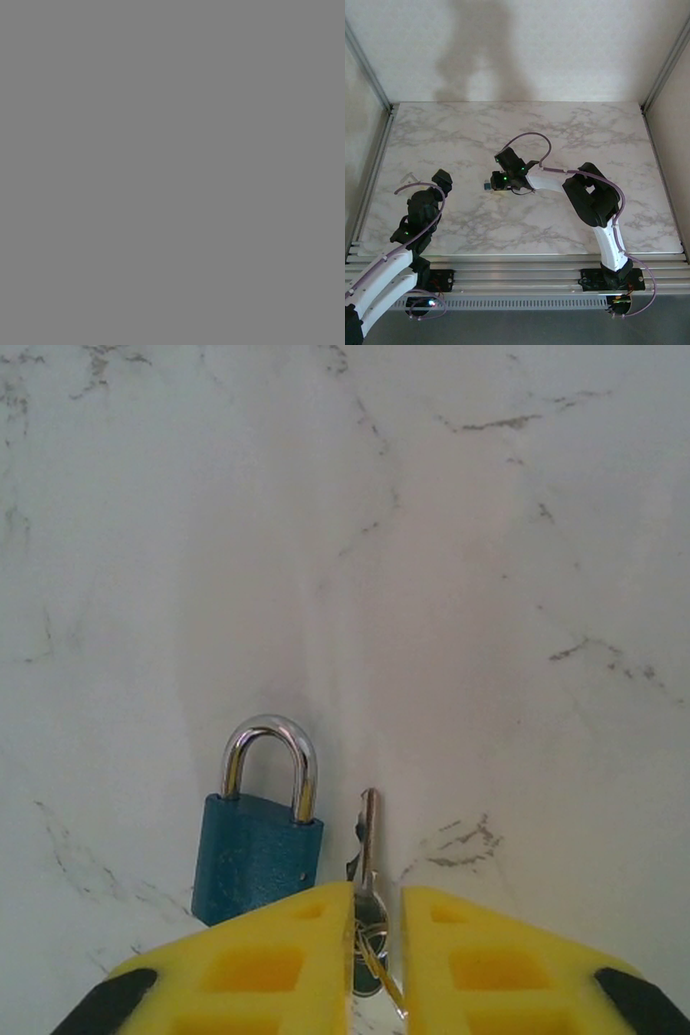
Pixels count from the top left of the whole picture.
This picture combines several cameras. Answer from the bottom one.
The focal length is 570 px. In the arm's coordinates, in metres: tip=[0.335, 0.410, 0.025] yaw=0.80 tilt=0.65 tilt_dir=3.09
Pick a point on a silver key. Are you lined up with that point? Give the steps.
Silver key: pixel (368, 841)
Where the gripper would land if lowered straight down: (400, 897)
Error right in the picture ≈ -0.006 m
Error up in the picture ≈ 0.009 m
Picture right, in the arm's axes = (cos(yaw), sin(yaw)) = (cos(0.80), sin(0.80)) = (0.697, 0.717)
Picture up, in the arm's axes = (-sin(yaw), cos(yaw)) = (-0.717, 0.697)
Move = error right × picture right + error up × picture up = -0.006 × (0.697, 0.717) + 0.009 × (-0.717, 0.697) = (-0.011, 0.002) m
Target = tip + move = (0.335, 0.410) + (-0.011, 0.002) = (0.324, 0.412) m
Length of the move = √((-0.011)² + 0.002²) = 0.011 m
Lined up (within 0.02 m)? 0.011 < 0.02, so yes
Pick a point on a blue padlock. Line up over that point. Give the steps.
Blue padlock: pixel (256, 848)
Where the gripper would land if lowered straight down: (400, 897)
Error right in the picture ≈ -0.023 m
Error up in the picture ≈ 0.008 m
Picture right, in the arm's axes = (cos(yaw), sin(yaw)) = (cos(0.80), sin(0.80)) = (0.697, 0.717)
Picture up, in the arm's axes = (-sin(yaw), cos(yaw)) = (-0.717, 0.697)
Move = error right × picture right + error up × picture up = -0.023 × (0.697, 0.717) + 0.008 × (-0.717, 0.697) = (-0.022, -0.011) m
Target = tip + move = (0.335, 0.410) + (-0.022, -0.011) = (0.313, 0.399) m
Length of the move = √((-0.022)² + (-0.011)²) = 0.025 m
Already lined up (within 0.02 m)? 0.025 ≥ 0.02, so no
